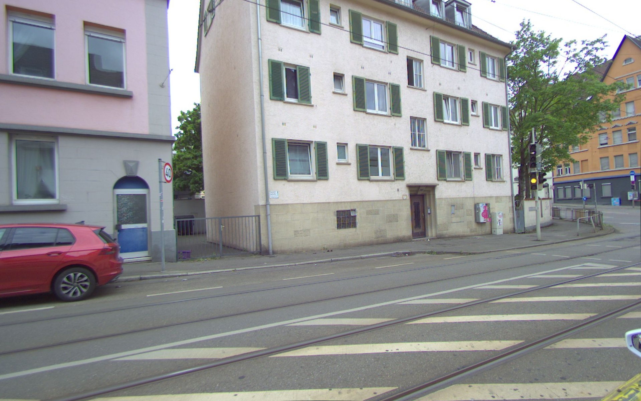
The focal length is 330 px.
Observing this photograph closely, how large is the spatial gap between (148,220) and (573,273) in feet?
38.3

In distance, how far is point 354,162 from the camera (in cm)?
1434

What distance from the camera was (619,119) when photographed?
44.8 m

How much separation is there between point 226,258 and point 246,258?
0.63m

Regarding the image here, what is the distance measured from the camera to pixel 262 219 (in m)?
12.2

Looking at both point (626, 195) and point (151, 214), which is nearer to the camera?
point (151, 214)

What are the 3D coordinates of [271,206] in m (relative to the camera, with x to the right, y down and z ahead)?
(-1.93, 0.11, 12.34)

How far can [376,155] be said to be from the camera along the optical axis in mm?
15162

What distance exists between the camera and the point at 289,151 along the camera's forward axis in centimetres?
1332

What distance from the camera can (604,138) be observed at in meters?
46.4

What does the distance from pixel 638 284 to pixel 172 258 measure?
37.4 ft

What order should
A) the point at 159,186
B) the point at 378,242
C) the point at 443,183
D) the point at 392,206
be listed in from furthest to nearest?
1. the point at 443,183
2. the point at 392,206
3. the point at 378,242
4. the point at 159,186

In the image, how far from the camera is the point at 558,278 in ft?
22.5

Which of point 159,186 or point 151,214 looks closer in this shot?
point 159,186

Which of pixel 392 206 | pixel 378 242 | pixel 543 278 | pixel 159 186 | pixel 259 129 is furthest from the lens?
pixel 392 206

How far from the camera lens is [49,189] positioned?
30.7 ft

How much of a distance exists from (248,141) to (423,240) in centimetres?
858

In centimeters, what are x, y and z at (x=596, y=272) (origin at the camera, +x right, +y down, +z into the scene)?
(630, 154, 758)

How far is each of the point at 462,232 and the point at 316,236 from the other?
916 centimetres

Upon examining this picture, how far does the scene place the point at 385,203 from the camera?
49.9ft

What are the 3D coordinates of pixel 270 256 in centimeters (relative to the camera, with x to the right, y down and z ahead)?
(-177, 172, 1100)

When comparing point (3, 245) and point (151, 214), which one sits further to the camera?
point (151, 214)

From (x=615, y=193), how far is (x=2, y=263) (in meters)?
61.1
